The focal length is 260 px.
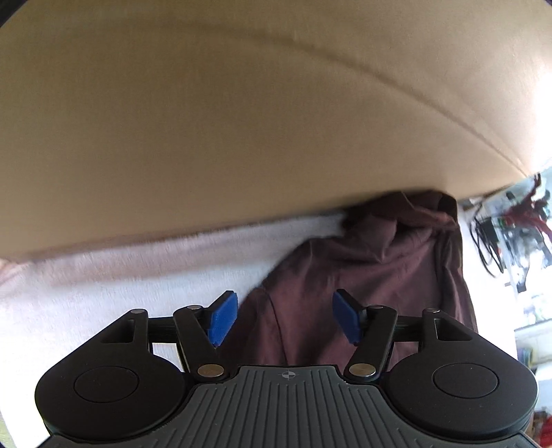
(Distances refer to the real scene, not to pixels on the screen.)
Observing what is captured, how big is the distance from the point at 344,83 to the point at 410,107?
3.6 centimetres

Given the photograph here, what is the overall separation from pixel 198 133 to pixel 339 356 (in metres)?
0.202

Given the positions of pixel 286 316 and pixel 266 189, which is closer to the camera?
pixel 266 189

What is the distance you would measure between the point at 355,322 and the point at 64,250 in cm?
18.4

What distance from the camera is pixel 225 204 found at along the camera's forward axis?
15.1 cm

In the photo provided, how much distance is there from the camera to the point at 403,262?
267 mm

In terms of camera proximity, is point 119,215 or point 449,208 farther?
point 449,208

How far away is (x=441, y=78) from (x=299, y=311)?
7.16 inches

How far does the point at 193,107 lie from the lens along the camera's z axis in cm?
6.5

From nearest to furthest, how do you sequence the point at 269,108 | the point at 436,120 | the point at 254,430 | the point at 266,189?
the point at 254,430
the point at 269,108
the point at 436,120
the point at 266,189

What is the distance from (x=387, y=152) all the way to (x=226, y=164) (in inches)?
3.30

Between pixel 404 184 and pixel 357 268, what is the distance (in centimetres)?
8.9

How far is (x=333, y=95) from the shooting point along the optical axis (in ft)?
0.243

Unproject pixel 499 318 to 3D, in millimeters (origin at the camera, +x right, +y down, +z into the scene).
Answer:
(452, 178, 381)

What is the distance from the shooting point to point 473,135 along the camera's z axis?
0.118m

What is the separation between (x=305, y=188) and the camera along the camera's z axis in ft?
0.517

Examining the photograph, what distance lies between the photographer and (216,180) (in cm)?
11.5

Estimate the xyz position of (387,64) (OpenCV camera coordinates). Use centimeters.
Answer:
(3.1, -5.0, 6.1)

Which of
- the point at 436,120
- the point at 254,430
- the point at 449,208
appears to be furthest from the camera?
the point at 449,208

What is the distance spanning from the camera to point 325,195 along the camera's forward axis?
0.182 m

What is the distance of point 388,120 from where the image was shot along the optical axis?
0.094 meters

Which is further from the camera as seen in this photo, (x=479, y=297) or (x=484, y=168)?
(x=479, y=297)

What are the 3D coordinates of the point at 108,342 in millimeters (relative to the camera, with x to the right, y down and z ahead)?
(-57, 36, 66)
